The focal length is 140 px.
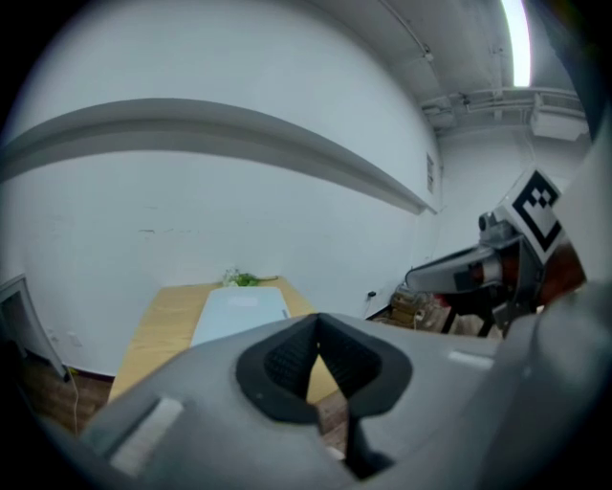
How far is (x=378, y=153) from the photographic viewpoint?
0.823m

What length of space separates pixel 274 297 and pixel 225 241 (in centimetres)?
35.1

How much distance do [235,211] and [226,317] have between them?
44.5cm

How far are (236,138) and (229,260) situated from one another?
0.564 meters

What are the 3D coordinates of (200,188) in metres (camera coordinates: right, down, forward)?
(-0.454, -0.233, 0.496)

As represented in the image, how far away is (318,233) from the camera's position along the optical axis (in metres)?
0.854

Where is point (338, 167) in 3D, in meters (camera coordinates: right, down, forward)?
(0.192, -0.501, 0.864)

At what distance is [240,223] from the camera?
2.010 ft

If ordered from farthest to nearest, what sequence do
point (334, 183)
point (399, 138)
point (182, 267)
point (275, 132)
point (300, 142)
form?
point (399, 138) > point (334, 183) > point (300, 142) > point (275, 132) > point (182, 267)

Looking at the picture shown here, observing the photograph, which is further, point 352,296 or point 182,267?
point 352,296

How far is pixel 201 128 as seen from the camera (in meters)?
0.436

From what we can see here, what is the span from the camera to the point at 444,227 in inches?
76.75

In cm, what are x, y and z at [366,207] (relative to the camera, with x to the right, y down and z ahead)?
(44.7, -28.8, 106.7)

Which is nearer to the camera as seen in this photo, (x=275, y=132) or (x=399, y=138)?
(x=275, y=132)

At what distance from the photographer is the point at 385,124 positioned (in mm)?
841

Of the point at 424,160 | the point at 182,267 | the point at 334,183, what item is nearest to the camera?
the point at 182,267

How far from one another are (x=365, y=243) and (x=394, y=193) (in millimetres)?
659

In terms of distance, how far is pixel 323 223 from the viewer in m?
0.862

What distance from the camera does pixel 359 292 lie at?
119.0 cm

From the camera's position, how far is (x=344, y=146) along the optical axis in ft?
2.179

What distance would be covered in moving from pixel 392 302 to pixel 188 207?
2.018 meters

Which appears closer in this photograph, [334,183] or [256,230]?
[256,230]

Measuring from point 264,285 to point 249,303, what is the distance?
0.236m
